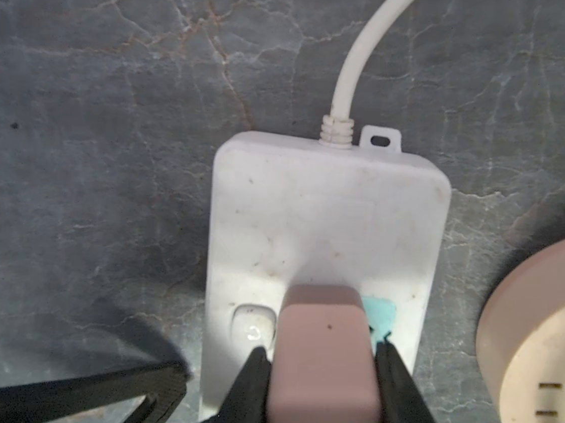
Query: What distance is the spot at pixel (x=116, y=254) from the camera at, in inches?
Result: 6.2 inches
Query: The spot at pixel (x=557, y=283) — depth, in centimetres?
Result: 11.6 centimetres
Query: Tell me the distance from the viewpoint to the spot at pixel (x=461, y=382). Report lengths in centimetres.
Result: 16.0 centimetres
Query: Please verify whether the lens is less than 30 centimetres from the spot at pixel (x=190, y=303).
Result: yes
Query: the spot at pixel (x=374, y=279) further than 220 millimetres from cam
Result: no
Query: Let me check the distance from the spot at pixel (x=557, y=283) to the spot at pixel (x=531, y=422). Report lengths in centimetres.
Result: 5.4 centimetres
